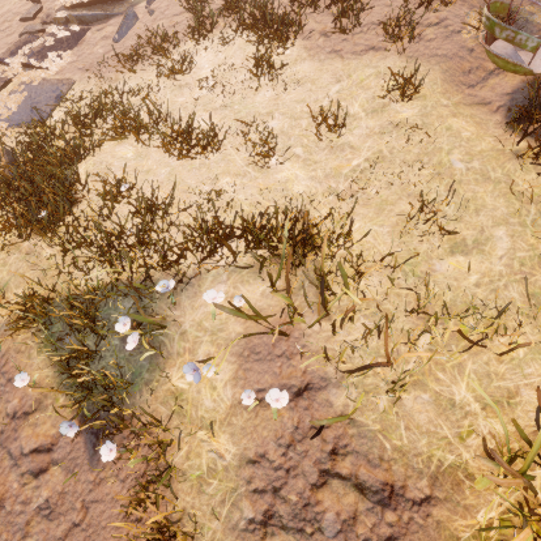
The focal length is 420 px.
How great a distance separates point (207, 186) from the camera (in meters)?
7.23

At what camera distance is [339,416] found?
4.45 metres

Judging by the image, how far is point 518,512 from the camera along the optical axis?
139 inches

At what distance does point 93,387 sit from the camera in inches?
212

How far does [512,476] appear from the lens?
3.52m

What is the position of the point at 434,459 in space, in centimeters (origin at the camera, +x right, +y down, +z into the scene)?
(170, 195, 424)

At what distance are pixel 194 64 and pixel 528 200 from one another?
23.0 ft

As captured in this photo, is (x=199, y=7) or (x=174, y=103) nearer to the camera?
(x=174, y=103)

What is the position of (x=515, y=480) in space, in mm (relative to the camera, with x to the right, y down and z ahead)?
(1950, 1666, 3237)

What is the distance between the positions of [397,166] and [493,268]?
7.02 ft

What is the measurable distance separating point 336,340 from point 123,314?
2826 millimetres

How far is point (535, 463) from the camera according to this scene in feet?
12.2

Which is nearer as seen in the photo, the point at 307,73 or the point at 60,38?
the point at 307,73

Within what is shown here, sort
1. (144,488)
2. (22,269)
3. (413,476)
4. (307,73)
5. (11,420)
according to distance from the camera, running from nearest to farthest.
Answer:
(413,476) → (144,488) → (11,420) → (22,269) → (307,73)

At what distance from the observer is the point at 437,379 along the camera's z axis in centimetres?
466

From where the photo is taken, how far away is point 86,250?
20.2 feet

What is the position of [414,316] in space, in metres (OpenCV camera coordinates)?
(1.79, 0.57, 5.08)

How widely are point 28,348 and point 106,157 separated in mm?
3691

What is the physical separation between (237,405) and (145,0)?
10601mm

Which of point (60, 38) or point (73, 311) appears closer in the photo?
point (73, 311)

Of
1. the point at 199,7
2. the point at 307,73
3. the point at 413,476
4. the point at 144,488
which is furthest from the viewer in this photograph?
the point at 199,7

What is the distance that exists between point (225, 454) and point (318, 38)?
7.85 m

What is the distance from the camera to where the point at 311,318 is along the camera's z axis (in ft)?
16.5
